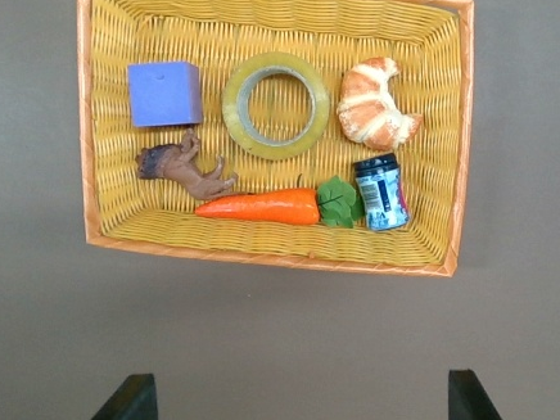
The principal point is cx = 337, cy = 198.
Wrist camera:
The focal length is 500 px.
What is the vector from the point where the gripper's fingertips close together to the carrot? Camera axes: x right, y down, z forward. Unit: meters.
(-0.038, -0.052, 0.379)
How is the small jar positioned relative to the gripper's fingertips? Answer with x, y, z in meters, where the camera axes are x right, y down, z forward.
(0.054, -0.086, 0.363)
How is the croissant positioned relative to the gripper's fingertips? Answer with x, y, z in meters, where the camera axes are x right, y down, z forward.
(0.048, -0.141, 0.354)
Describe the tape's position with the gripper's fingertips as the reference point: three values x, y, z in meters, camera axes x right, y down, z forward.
(-0.053, -0.201, 0.350)
